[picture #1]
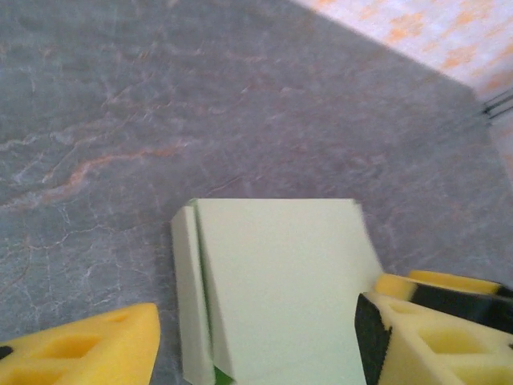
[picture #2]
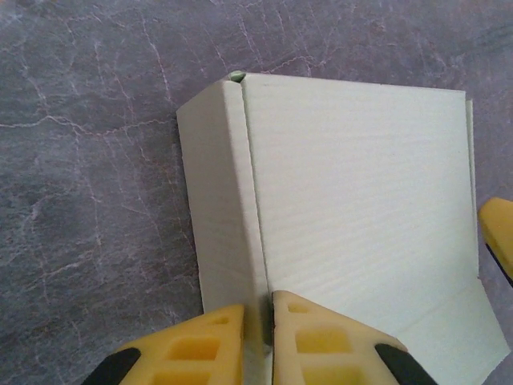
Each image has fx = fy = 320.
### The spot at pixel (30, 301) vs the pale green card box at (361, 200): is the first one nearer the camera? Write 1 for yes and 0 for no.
1

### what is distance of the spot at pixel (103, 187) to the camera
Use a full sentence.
The spot at pixel (103, 187) appears at a camera distance of 10.4 cm.

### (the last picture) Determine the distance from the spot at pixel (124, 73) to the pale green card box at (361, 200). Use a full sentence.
The estimated distance from the pale green card box at (361, 200) to the spot at pixel (124, 73) is 9.6 cm.

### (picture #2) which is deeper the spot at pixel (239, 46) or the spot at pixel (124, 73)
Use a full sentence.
In terms of distance to the camera, between the spot at pixel (239, 46) and the spot at pixel (124, 73) the larger belongs to the spot at pixel (239, 46).

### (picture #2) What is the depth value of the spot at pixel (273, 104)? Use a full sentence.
The distance from the camera to the spot at pixel (273, 104) comes out to 9.5 cm.

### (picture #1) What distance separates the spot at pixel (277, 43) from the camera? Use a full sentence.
Measured from the camera, the spot at pixel (277, 43) is 35.6 cm away.

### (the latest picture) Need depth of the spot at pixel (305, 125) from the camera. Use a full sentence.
The camera is separated from the spot at pixel (305, 125) by 10.2 cm.

